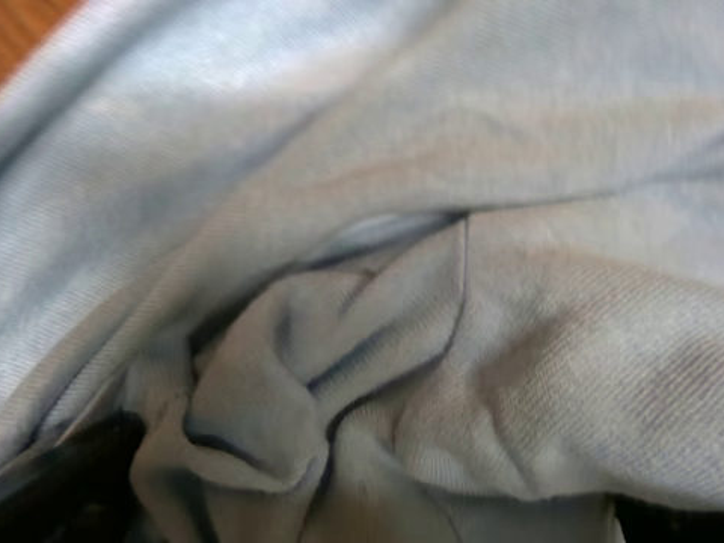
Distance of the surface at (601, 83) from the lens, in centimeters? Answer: Roughly 8.8 cm.
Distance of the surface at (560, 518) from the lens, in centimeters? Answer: Roughly 8.0 cm.
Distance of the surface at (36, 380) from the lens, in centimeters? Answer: Roughly 9.0 cm.
